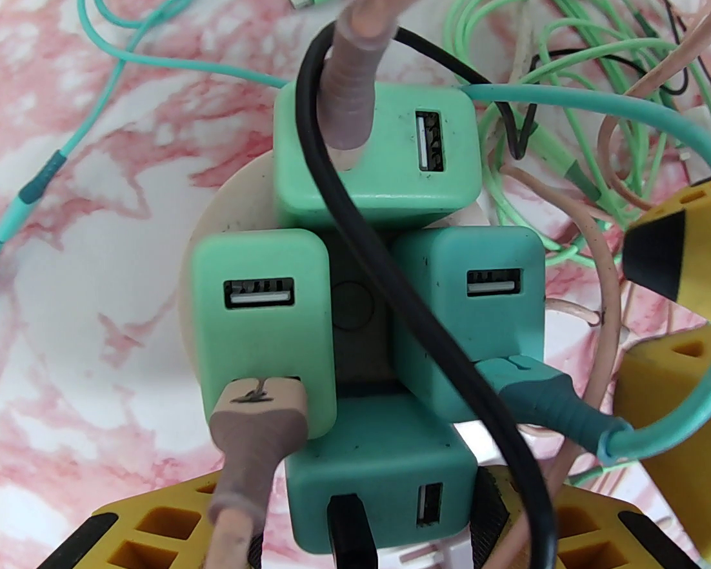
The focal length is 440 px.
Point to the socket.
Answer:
(220, 211)

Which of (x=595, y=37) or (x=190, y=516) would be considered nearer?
(x=190, y=516)

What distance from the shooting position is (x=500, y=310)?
3.23 inches

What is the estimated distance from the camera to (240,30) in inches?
5.54

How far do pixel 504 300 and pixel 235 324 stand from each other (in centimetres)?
5.0

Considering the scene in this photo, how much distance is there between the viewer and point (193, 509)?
0.227 feet

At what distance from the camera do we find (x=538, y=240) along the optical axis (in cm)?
8.2

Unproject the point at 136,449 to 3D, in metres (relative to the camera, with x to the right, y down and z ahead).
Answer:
(-0.085, 0.065, 0.144)

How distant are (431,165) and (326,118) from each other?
0.073 feet

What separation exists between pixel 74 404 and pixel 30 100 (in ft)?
0.414

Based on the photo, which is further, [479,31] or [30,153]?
[479,31]

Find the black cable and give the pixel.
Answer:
(377, 263)

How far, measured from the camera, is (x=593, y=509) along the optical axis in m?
0.064

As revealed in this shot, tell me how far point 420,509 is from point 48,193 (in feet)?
0.536

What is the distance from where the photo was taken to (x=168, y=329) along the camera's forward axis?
14.4 centimetres

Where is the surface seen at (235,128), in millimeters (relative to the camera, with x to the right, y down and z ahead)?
(-43, -55, 144)

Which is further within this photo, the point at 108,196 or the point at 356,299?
the point at 108,196

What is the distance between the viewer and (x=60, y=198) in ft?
0.440

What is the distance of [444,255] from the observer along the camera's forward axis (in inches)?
3.16
